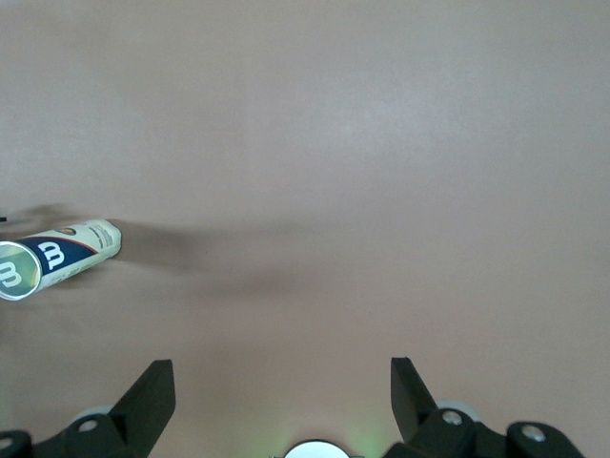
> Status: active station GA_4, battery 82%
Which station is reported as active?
GA_4
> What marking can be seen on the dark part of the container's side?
A white letter m
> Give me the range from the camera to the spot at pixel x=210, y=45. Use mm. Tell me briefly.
Its depth is about 600 millimeters.
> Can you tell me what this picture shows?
A small cylindrical container lies on its side on a plain, pale surface, with two black gripper fingers and a bright white rounded shape at the bottom edge.
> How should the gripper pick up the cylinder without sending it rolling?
Close the fingers gently and evenly across its curved sides, near the middle.
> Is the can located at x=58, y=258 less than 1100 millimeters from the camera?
Yes
